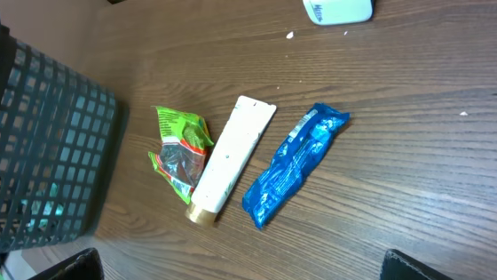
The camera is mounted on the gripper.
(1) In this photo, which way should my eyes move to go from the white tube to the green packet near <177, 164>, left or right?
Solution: left
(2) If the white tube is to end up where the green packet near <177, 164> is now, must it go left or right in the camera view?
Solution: left
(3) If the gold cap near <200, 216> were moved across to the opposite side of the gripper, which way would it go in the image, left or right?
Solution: right
